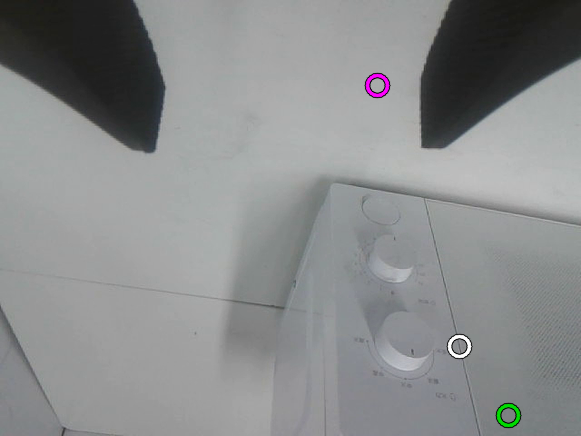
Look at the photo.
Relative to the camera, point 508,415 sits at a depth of 11.8 inches.
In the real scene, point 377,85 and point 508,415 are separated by 10.2 inches, point to point.
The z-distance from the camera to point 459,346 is 13.0 inches.
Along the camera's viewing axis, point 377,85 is 14.5 inches out.
